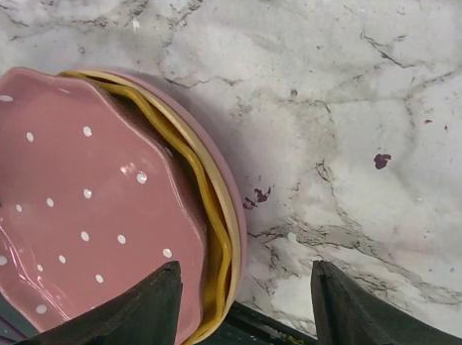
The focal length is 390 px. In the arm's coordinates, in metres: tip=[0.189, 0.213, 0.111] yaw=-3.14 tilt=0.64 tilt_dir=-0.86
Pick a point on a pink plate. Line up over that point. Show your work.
Pink plate: at (99, 207)
Going straight down, the gripper lands at: (326, 192)
Offset right in the image ≈ -0.131 m
Offset up in the image ≈ -0.011 m
Image right, in the arm's axes = (cos(yaw), sin(yaw)) = (cos(-3.14), sin(-3.14)) = (-1.000, -0.002)
Image up, in the arm's axes = (-sin(yaw), cos(yaw)) = (0.002, -1.000)
Move = offset right × image right + offset up × image up = -0.131 × (-1.000, -0.002) + (-0.011) × (0.002, -1.000) = (0.131, 0.011) m
New position = tip + move = (0.189, 0.213) + (0.131, 0.011) = (0.320, 0.224) m
Distance to move = √(0.131² + 0.011²) = 0.131 m
Lined up before moving (within 0.02 m)? 0.131 ≥ 0.02, so no
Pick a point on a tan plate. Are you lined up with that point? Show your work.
Tan plate: at (193, 140)
Going straight down, the gripper lands at: (326, 192)
Offset right in the image ≈ -0.062 m
Offset up in the image ≈ 0.035 m
Image right, in the arm's axes = (cos(yaw), sin(yaw)) = (cos(-3.14), sin(-3.14)) = (-1.000, -0.002)
Image up, in the arm's axes = (-sin(yaw), cos(yaw)) = (0.002, -1.000)
Move = offset right × image right + offset up × image up = -0.062 × (-1.000, -0.002) + 0.035 × (0.002, -1.000) = (0.062, -0.035) m
New position = tip + move = (0.189, 0.213) + (0.062, -0.035) = (0.251, 0.178) m
Distance to move = √(0.062² + (-0.035)²) = 0.071 m
Lined up (within 0.02 m)? 0.071 ≥ 0.02, so no
